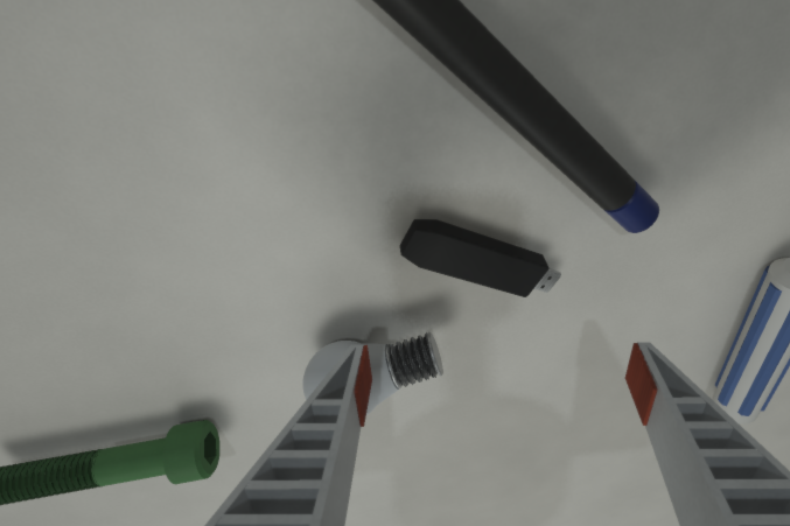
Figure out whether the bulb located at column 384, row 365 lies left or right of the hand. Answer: left
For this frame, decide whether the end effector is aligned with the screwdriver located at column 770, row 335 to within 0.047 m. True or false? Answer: false
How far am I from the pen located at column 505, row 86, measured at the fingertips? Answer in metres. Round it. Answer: 0.06 m
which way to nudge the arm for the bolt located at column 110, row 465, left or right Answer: left
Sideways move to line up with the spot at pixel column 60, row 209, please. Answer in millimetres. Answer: 102 mm to the left
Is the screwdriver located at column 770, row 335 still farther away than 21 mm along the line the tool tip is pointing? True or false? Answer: true
